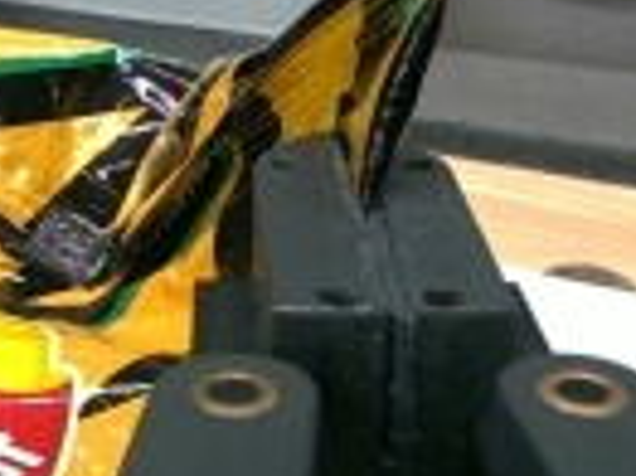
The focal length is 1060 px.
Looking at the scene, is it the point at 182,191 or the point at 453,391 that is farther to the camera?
the point at 182,191

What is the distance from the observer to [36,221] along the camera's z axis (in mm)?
162

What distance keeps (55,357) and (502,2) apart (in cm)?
179.5

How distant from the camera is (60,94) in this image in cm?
16.6

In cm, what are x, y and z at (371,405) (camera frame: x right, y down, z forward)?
(0.4, 1.2, 8.1)

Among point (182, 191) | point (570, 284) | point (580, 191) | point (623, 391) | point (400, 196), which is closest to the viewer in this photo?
point (623, 391)

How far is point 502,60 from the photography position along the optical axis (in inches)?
67.05

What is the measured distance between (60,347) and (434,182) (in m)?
0.064

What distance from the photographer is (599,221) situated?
0.493m

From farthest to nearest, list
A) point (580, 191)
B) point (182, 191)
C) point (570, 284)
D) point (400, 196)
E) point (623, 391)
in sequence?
point (580, 191) > point (570, 284) > point (182, 191) > point (400, 196) > point (623, 391)

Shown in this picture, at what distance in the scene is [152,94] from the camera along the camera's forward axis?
0.171 metres

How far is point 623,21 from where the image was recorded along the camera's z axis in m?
1.768

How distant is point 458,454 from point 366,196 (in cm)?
2.8

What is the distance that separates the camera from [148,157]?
0.168 metres

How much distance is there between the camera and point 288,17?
164.7cm

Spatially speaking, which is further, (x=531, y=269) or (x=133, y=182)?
(x=531, y=269)

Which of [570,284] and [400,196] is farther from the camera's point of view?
[570,284]

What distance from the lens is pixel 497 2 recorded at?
1.852 meters

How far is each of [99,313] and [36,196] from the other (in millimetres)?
25

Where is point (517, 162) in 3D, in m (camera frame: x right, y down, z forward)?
(0.277, -0.107, 1.496)

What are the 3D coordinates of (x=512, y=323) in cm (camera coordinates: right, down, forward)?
(1.5, 0.6, 8.2)
